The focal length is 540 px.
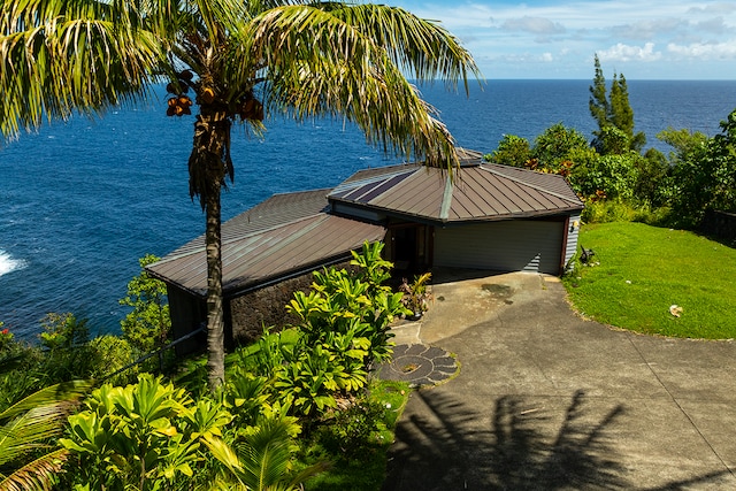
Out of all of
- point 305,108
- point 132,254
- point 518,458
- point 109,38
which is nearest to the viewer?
point 109,38

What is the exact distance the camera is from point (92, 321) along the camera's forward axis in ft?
98.8

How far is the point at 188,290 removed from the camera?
44.2 ft

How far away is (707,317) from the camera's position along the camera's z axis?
569 inches

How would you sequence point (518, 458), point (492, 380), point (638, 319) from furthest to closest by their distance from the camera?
point (638, 319) > point (492, 380) > point (518, 458)

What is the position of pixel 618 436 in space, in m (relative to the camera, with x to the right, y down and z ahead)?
(4.52, 3.45, 9.66)

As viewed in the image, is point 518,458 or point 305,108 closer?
point 305,108

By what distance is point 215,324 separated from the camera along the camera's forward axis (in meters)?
9.03

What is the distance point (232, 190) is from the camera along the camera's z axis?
59.1m

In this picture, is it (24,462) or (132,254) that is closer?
(24,462)

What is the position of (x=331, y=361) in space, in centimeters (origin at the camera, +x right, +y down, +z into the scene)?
(-66, 211, 973)

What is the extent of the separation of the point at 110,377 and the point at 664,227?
24156mm

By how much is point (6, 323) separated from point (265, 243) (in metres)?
22.6

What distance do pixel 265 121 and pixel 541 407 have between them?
7724 mm

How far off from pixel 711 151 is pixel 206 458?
24.4m

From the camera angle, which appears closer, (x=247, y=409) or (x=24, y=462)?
(x=24, y=462)

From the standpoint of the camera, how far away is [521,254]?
60.0ft

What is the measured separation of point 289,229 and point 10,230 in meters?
39.9

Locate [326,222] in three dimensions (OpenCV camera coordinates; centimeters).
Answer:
(-136, -74, 1730)

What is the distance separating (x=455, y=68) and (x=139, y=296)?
17436 mm

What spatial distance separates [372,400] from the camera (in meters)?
10.8

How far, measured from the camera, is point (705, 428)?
9.82 meters

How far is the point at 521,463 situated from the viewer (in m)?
9.04
